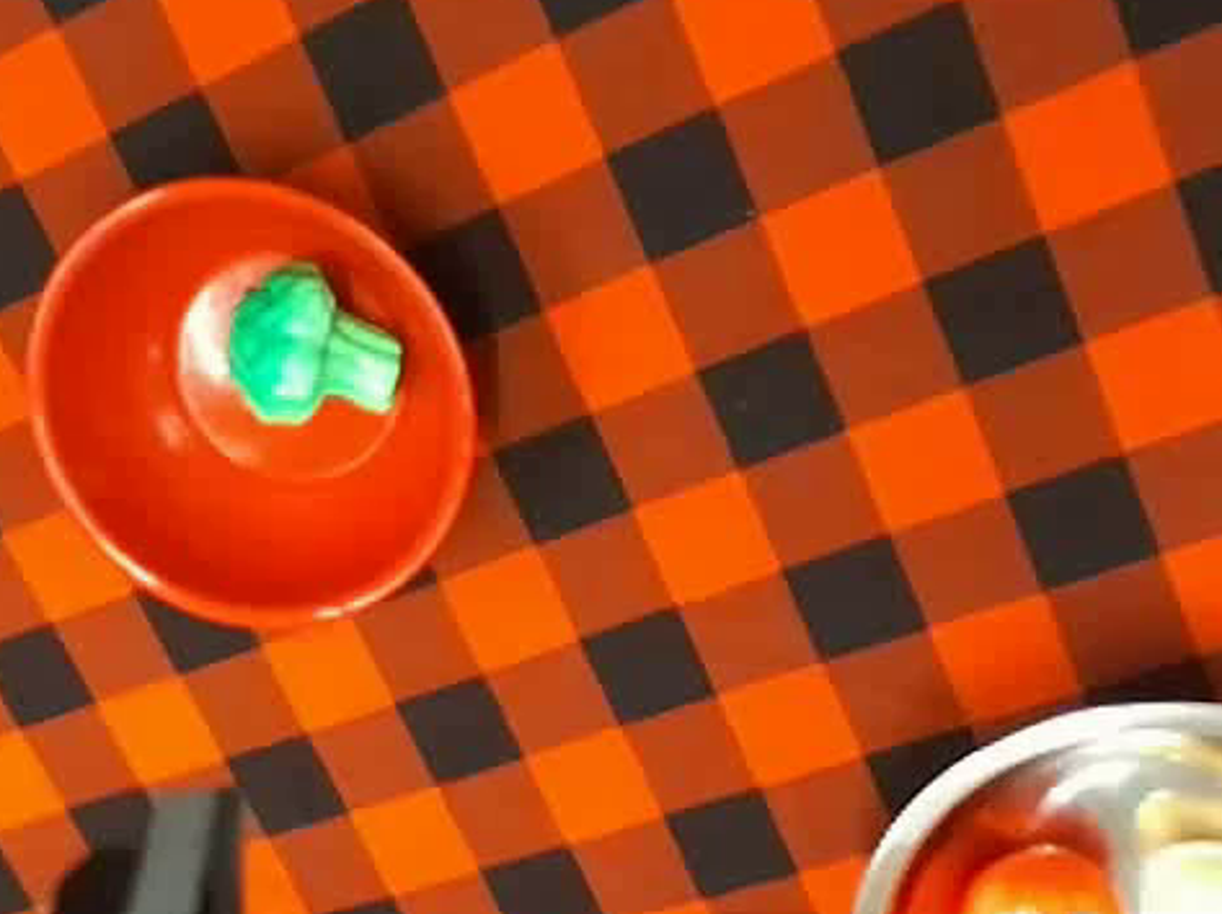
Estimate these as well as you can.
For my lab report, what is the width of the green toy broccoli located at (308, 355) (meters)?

0.054 meters.

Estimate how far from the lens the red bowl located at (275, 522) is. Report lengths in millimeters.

710 millimeters.

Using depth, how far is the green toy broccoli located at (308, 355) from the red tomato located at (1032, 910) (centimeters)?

31.1 centimeters.

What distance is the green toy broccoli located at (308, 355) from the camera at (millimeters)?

624 millimeters.

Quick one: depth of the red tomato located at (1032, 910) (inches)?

25.7 inches.

